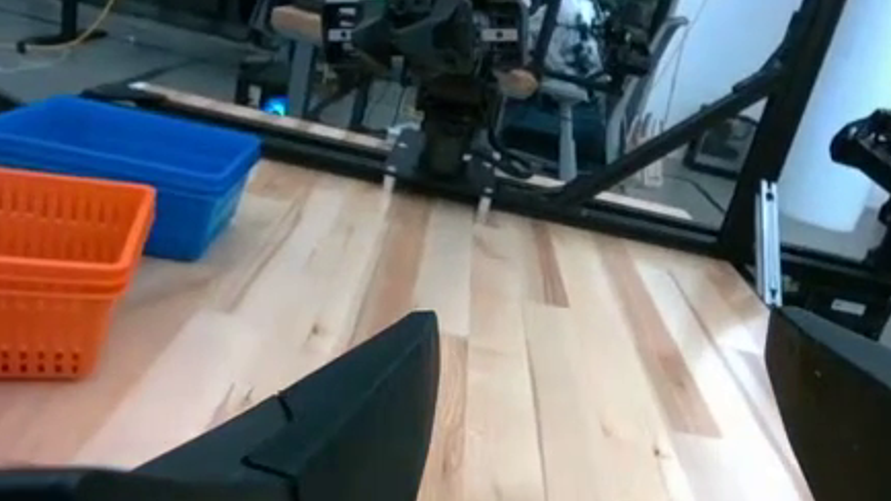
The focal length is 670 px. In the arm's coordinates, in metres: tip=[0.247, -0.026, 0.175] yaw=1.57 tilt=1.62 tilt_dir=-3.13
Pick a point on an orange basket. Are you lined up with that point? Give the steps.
Orange basket: at (31, 323)
Where the gripper would land if it went straight down: below the picture
Error right in the picture ≈ -0.218 m
Error up in the picture ≈ 0.179 m
Picture right, in the arm's axes = (cos(yaw), sin(yaw)) = (cos(1.57), sin(1.57)) = (0.001, 1.000)
Picture up, in the arm's axes = (-sin(yaw), cos(yaw)) = (-1.000, 0.001)
Move = error right · picture right + error up · picture up = -0.218 · (0.001, 1.000) + 0.179 · (-1.000, 0.001) = (-0.179, -0.218) m
Target = tip + move = (0.247, -0.026) + (-0.179, -0.218) = (0.068, -0.244) m
Length of the move = √((-0.179)² + (-0.218)²) = 0.282 m
Lined up (within 0.02 m)? 0.282 ≥ 0.02, so no
